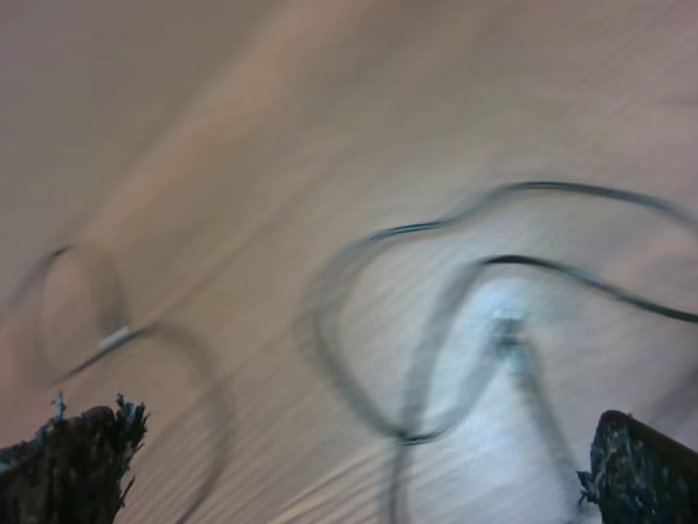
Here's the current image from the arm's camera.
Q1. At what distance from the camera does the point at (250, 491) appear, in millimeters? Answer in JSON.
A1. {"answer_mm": 407}

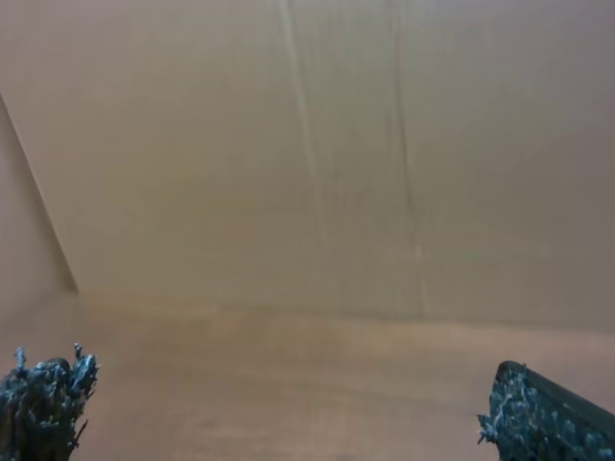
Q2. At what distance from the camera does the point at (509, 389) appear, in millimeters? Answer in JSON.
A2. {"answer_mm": 89}

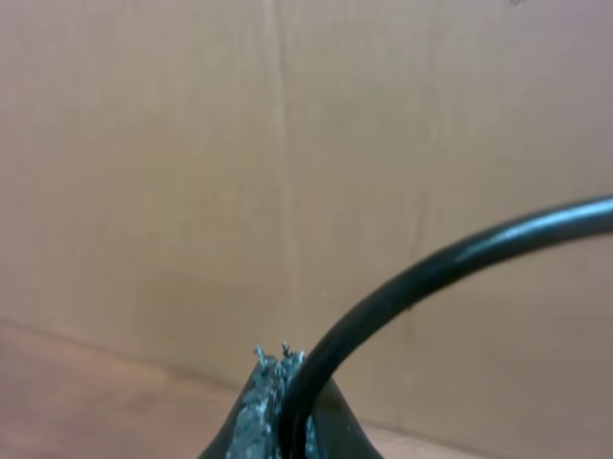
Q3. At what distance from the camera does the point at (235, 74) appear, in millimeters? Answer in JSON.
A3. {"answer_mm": 386}

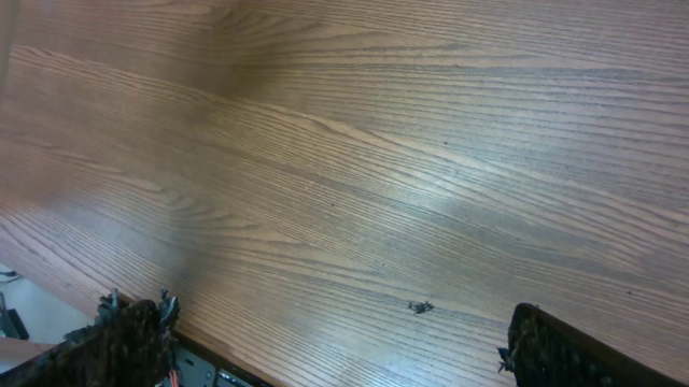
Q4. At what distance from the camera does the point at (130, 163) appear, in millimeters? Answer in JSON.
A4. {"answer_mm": 573}

